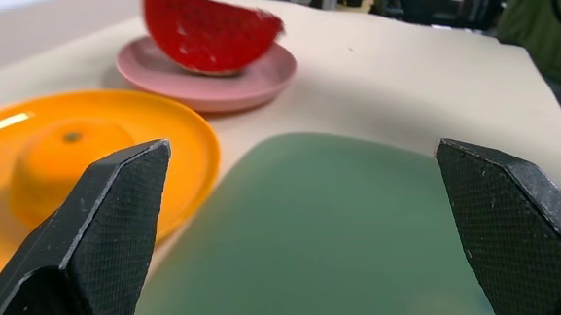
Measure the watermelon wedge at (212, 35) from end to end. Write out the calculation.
Physical size ~ 13.1 cm
Endpoints: (144, 17), (266, 51)
Apparent size = sqrt((266 - 144)**2 + (51 - 17)**2) = 127 px
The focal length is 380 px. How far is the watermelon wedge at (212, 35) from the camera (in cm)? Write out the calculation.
Depth = focal length * physical size / apparent size = 380 * 13.1 / 127 = 39.2 cm
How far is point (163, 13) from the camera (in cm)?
39.1
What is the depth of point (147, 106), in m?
0.340
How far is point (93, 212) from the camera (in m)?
0.064
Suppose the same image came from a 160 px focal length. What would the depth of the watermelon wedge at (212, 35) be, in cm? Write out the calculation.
Depth = focal length * physical size / apparent size = 160 * 13.1 / 127 = 16.5 cm
